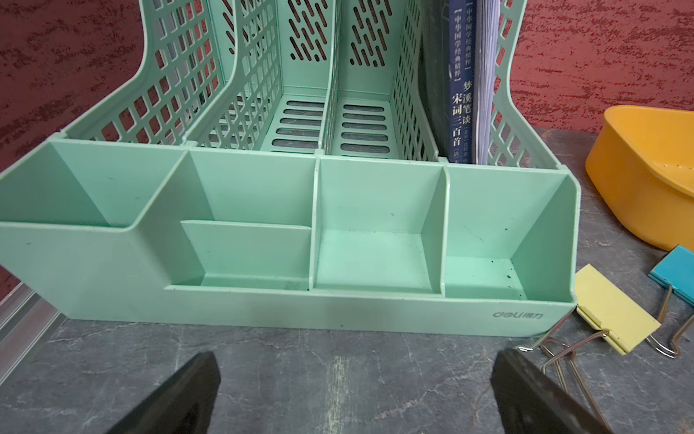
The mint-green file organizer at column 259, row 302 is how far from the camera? The depth is 17.7 centimetres.
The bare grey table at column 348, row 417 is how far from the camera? The depth is 16.9 centimetres.
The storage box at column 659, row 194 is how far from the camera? The depth is 23.6 centimetres.
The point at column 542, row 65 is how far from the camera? The depth is 36.4 centimetres.
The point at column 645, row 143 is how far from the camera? The depth is 32.1 centimetres.
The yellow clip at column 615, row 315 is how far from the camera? The depth is 19.4 centimetres.
